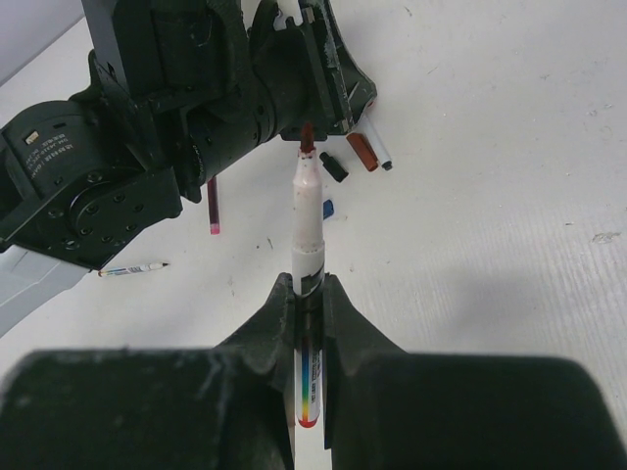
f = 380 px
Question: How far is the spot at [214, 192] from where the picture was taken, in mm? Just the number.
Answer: 449

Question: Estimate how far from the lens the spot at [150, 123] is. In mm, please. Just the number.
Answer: 190

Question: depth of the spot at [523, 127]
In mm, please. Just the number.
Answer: 305

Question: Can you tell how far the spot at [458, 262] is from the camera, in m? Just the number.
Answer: 0.318

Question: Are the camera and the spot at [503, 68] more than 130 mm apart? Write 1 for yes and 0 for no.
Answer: 1

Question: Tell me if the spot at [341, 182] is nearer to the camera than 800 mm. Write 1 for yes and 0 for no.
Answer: 1

